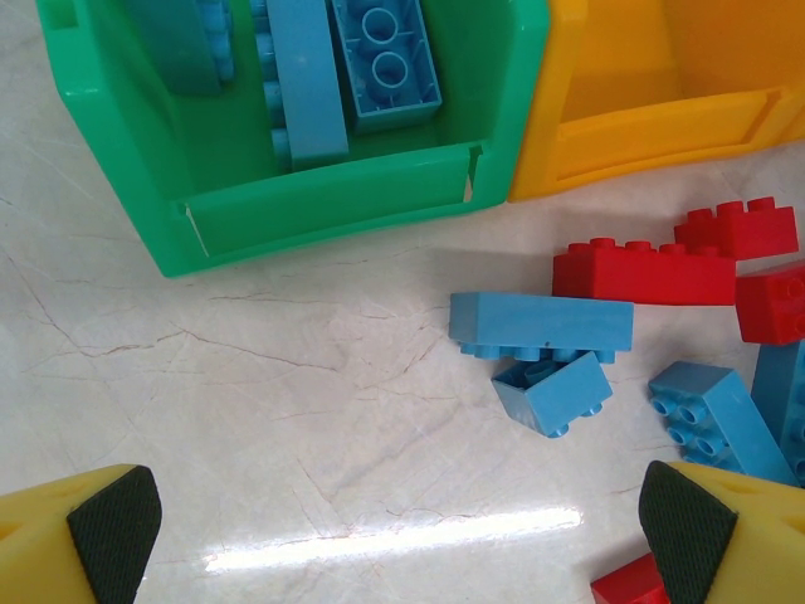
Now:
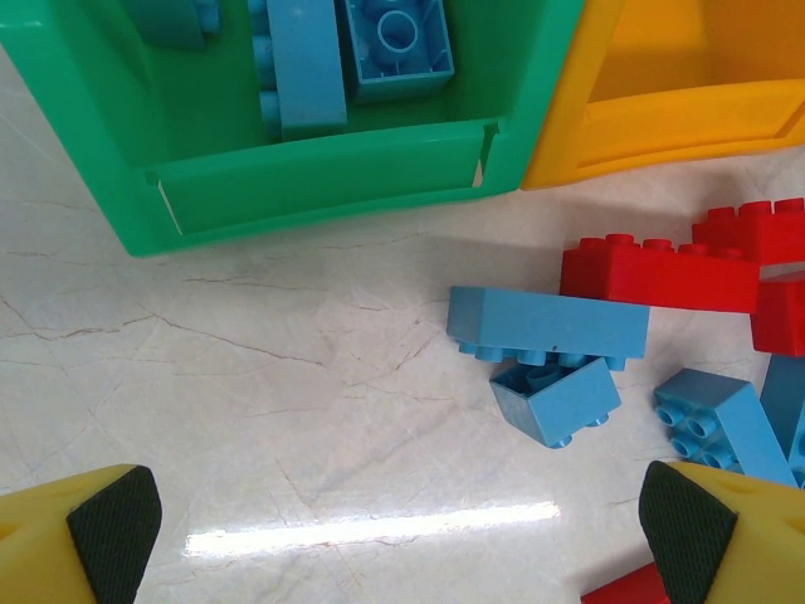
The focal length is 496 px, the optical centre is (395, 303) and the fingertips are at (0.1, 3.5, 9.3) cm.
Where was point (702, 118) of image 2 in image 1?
[668, 130]
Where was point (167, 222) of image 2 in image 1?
[196, 246]
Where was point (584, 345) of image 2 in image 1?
[574, 340]
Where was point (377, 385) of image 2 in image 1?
[388, 387]
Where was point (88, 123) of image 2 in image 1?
[132, 166]
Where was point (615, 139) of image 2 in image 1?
[589, 153]
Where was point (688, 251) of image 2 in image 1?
[668, 250]
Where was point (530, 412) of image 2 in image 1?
[528, 404]
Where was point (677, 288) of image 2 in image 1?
[658, 285]
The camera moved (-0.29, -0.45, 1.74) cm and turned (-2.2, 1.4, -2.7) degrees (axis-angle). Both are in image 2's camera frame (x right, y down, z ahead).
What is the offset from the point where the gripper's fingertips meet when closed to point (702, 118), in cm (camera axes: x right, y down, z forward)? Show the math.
Same point in image 1: (668, 130)
Lens distortion: small
Corrected for the turn = (668, 130) rotated by (2.2, -1.4, 2.7) degrees = (664, 124)
Parallax in x = 664 - 702 = -38 px
Pixels from centre = 664 - 395 = 269 px
Depth = (focal length * move right - pixels from centre * move ahead) / parallax = (496 * (-0.29) - 269 * 1.74) / (-38) = (-143.84 - 468.06) / (-38) = -611.9 / (-38) = 16.1 cm
Right of the camera ~ 10.1 cm
Down from the camera ~ -6.1 cm
Offset = (right, down, depth) - fingertips = (10.1, -6.1, 16.1) - (0.1, 3.5, 9.3) = (10.0, -9.6, 6.8) cm
If I closed now, would that point be between the fingertips? no
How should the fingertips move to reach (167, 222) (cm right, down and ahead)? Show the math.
Same point in image 1: (196, 246)
Lens distortion: small
Corrected for the turn = (196, 246) rotated by (2.2, -1.4, 2.7) degrees = (184, 216)
Parallax in x = 184 - 167 = 17 px
Pixels from centre = 184 - 395 = -211 px
Depth = (focal length * move right - pixels from centre * move ahead) / parallax = (496 * (-0.29) - (-211) * 1.74) / 17 = (-143.84 - (-367.14)) / 17 = 223.3 / 17 = 13.1 cm
Right of the camera = (x - centre x) * depth / focal length = (167 - 395) * 13.1 / 496 = -6.0 cm
Down from the camera = (y - centre y) * depth / focal length = (222 - 303) * 13.1 / 496 = -2.1 cm
Offset = (right, down, depth) - fingertips = (-6.0, -2.1, 13.1) - (0.1, 3.5, 9.3) = (-6.1, -5.6, 3.8) cm
If I closed now, would that point be between the fingertips? no
